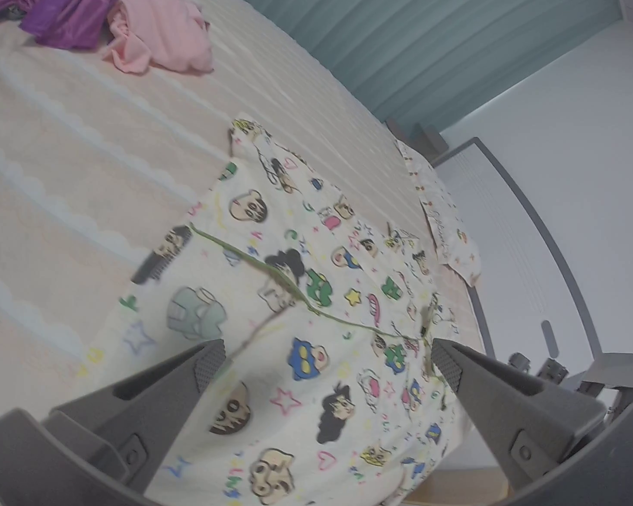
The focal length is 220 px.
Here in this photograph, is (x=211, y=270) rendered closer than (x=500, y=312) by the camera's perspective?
Yes

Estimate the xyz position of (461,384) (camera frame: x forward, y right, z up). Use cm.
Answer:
(6.7, 5.2, -5.0)

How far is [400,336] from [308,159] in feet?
1.115

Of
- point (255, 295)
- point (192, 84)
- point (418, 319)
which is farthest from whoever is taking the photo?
point (418, 319)

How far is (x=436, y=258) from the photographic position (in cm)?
68.6

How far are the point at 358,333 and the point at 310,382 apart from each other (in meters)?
0.097

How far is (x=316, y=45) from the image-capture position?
3.300 feet

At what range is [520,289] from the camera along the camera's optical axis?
2.390ft

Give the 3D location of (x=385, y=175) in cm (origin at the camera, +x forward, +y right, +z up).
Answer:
(67.7, 22.3, 24.9)

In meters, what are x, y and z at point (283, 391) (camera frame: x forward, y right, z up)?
(0.175, -0.029, -0.119)

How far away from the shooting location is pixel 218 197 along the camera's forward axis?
0.211 metres

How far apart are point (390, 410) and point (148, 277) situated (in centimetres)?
31.1

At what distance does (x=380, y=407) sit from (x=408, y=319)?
16.0 centimetres

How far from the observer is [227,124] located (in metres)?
0.268

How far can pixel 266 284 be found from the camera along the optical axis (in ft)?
0.732

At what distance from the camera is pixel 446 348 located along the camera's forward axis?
8.0 cm

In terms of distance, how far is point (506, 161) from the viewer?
959mm

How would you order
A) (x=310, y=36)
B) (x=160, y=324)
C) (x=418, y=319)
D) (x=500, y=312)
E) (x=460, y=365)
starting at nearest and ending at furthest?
1. (x=460, y=365)
2. (x=160, y=324)
3. (x=418, y=319)
4. (x=500, y=312)
5. (x=310, y=36)

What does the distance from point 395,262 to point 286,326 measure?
28.9 centimetres

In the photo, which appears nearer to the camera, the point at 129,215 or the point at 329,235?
the point at 129,215

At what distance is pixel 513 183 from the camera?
0.889 metres

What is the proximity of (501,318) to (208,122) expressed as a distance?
1141mm

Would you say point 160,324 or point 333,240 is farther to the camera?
point 333,240
